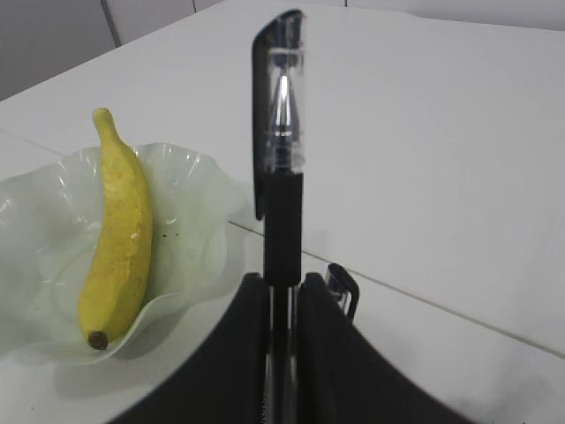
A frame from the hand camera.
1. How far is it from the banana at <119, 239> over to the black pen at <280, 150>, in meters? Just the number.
0.263
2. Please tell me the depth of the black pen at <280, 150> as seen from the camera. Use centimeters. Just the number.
9.8
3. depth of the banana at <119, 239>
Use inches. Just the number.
12.8
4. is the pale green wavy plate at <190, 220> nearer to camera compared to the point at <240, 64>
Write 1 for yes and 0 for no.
1
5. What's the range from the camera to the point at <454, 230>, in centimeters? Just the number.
34.9
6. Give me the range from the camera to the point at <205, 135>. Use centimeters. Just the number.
50.9
